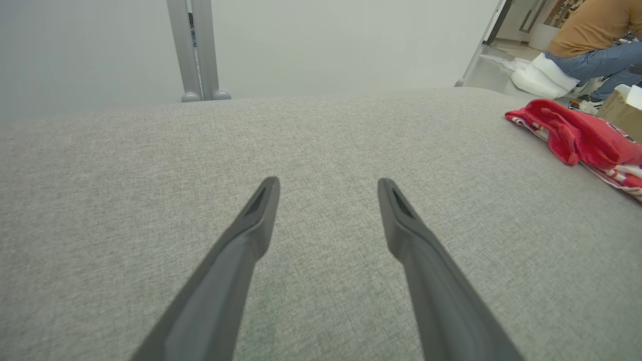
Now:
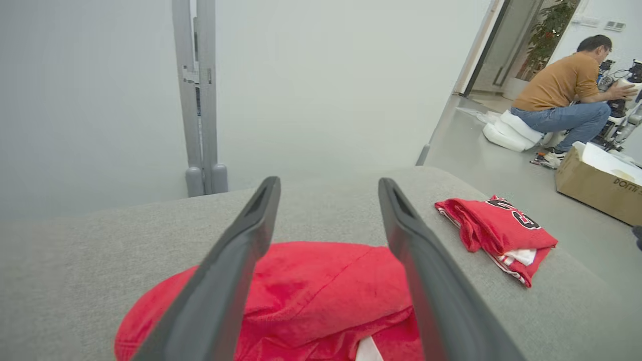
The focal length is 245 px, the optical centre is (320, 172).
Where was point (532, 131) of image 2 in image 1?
[567, 77]
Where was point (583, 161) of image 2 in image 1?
[629, 104]
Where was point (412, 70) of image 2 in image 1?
out of view
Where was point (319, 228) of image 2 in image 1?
[363, 130]
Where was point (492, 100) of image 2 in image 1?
[518, 49]
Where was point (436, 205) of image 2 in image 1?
[508, 115]
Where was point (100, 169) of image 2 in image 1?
[76, 92]
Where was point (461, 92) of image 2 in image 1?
[485, 40]
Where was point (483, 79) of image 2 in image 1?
[509, 25]
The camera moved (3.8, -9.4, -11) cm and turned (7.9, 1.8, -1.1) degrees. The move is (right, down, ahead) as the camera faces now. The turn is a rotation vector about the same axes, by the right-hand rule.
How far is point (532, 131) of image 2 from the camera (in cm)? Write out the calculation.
In image 1: (567, 77)
Lens distortion: too large to triangulate
Depth: about 203.8 cm
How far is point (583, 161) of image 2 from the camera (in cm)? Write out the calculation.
In image 1: (629, 104)
Lens distortion: too large to triangulate
Depth: about 152.7 cm
